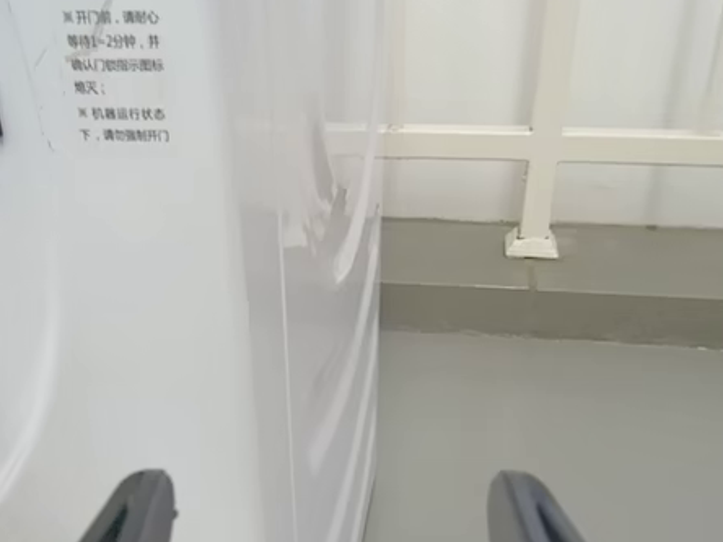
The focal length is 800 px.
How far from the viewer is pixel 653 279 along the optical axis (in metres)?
0.987

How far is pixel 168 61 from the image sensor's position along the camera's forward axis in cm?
22.3

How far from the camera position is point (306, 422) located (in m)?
0.355

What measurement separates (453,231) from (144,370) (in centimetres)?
85.7

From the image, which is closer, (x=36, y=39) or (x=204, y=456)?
(x=36, y=39)

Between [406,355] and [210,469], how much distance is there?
669 mm

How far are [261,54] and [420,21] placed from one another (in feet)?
2.543

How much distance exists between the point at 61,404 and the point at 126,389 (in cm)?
2.8

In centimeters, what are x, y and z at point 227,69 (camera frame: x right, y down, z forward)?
(-3.8, -5.5, 22.5)

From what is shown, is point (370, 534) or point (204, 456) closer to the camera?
point (204, 456)

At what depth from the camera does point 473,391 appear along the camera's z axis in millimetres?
868

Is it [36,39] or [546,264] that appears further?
[546,264]

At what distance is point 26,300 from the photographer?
11.01 inches

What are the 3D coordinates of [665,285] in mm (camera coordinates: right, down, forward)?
(358, 20, 971)

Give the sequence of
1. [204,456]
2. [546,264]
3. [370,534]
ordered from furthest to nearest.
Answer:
[546,264] > [370,534] > [204,456]

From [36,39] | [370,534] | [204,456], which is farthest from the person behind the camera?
[370,534]

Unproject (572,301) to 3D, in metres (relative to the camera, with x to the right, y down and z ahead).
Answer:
(0.246, 0.039, 0.957)

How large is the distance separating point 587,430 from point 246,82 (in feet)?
2.173

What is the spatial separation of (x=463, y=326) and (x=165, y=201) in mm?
774

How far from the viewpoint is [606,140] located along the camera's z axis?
975 mm

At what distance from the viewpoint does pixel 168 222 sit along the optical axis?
9.53 inches

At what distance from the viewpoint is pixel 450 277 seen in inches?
38.60

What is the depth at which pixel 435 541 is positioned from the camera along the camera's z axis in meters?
0.665
